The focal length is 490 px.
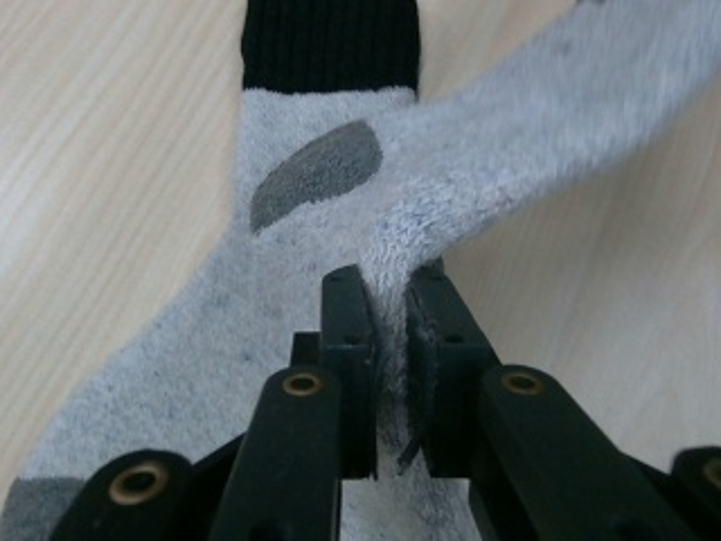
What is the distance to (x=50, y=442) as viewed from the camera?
189 mm

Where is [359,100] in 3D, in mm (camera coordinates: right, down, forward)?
(-1, -82, 236)

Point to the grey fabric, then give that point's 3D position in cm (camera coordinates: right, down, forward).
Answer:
[494,158], at (2.5, -2.1, 9.2)

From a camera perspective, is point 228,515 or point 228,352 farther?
point 228,352

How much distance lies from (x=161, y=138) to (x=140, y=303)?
8.4 centimetres

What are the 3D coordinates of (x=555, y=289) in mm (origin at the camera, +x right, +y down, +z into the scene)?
(86, 9, 219)

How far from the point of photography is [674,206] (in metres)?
0.231

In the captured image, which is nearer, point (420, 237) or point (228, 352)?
point (420, 237)

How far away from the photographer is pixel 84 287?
216mm

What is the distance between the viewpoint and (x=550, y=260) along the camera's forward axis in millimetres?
223

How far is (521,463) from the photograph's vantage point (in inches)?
2.16

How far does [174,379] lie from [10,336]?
8.4 centimetres

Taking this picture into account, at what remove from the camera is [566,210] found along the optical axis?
0.230 meters

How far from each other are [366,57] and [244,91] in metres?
0.062

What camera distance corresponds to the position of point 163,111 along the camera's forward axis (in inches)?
9.57

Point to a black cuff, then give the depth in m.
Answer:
[334,43], 0.243 m

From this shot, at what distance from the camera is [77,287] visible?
21.6 centimetres

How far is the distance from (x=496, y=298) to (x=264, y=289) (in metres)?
0.102

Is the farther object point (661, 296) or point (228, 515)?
point (661, 296)
